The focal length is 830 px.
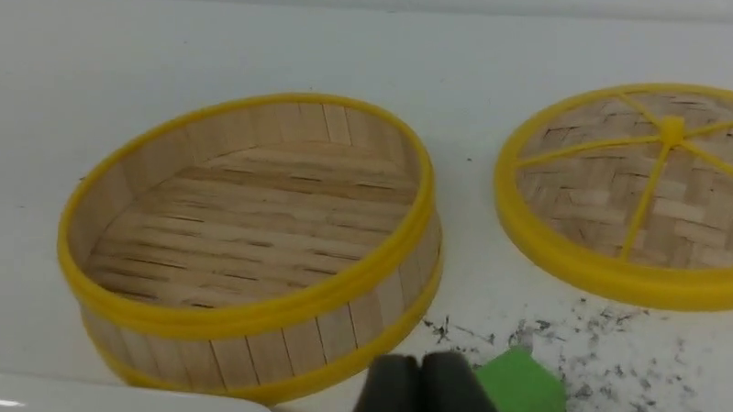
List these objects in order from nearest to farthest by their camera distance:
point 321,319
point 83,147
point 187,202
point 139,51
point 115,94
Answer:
point 321,319 < point 187,202 < point 83,147 < point 115,94 < point 139,51

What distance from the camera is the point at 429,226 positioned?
1.540ft

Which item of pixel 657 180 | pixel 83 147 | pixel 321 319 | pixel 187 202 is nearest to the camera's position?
pixel 321 319

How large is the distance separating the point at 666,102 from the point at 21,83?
59.2 centimetres

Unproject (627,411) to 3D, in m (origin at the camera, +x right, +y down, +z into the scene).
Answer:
(0.128, 0.101, 0.409)

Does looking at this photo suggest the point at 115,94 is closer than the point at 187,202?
No

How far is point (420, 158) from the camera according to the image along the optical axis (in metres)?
0.496

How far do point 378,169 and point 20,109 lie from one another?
1.285ft

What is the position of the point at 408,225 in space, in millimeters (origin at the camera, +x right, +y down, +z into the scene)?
(23, 10, 443)

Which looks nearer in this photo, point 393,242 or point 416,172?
point 393,242

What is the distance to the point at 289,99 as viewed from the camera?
579 millimetres

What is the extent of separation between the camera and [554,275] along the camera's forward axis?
1.612ft

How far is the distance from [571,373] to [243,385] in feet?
0.560

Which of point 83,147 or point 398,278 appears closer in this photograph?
point 398,278

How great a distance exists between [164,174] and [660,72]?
400mm

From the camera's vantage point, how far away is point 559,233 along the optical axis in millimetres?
493

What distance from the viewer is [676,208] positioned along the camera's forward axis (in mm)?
483

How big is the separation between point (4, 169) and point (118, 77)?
156 mm

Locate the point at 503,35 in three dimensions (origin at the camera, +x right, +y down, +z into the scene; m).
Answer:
(0.126, -0.158, 0.764)

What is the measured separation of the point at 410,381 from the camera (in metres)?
0.104

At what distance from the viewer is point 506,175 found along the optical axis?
0.547 metres

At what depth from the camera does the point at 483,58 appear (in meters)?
0.734

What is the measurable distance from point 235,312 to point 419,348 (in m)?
0.112
